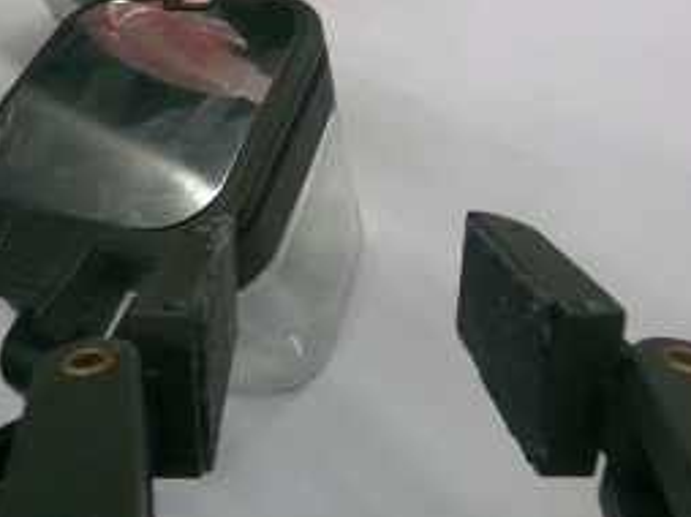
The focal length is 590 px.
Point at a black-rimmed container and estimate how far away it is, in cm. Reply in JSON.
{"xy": [161, 129], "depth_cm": 12.7}
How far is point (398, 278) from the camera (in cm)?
19.1
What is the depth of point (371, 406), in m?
0.170
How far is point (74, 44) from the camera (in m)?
0.145
